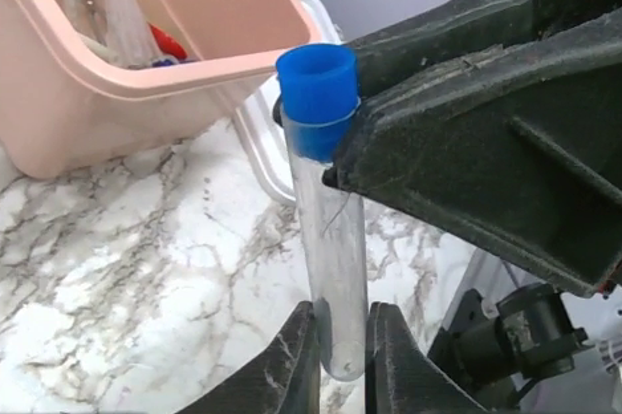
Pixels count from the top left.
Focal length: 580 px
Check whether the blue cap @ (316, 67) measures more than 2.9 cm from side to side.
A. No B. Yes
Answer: A
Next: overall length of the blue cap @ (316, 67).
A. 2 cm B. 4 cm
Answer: A
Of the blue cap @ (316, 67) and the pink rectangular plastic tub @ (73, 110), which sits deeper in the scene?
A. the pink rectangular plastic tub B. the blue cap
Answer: A
